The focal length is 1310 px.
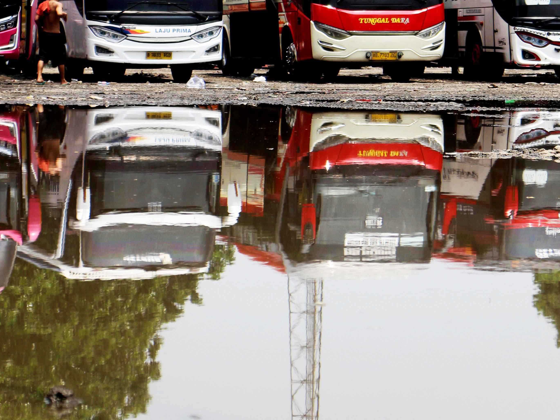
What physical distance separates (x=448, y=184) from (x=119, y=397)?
17.3 feet

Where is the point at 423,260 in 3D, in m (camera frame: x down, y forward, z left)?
(0.26, 6.65, -0.73)

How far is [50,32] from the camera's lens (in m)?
23.2

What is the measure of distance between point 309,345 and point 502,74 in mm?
22121

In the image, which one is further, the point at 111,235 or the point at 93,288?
the point at 111,235

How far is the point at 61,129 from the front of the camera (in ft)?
44.0

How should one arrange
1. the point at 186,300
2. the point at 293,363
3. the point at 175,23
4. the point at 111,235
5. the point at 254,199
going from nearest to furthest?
the point at 293,363 → the point at 186,300 → the point at 111,235 → the point at 254,199 → the point at 175,23

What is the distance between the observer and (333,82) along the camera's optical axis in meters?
24.5

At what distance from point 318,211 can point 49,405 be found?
13.2 feet

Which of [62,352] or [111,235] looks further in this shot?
[111,235]

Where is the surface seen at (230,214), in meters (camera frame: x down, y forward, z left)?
(0.02, 8.00, 0.30)

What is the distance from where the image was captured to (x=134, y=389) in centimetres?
440

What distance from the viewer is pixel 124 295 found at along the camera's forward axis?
5.68 meters

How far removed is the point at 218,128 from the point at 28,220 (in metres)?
6.30

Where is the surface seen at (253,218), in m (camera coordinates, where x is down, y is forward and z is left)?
(0.05, 7.86, 0.15)

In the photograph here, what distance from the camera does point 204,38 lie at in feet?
78.1

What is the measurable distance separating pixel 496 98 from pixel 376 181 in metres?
10.7

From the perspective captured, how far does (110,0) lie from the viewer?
2316 cm

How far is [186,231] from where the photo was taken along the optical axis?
7.34 meters

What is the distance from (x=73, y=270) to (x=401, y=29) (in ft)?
58.3

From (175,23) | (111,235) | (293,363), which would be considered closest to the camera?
(293,363)

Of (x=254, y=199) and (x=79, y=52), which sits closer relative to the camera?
(x=254, y=199)

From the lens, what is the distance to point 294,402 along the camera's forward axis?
4165 mm
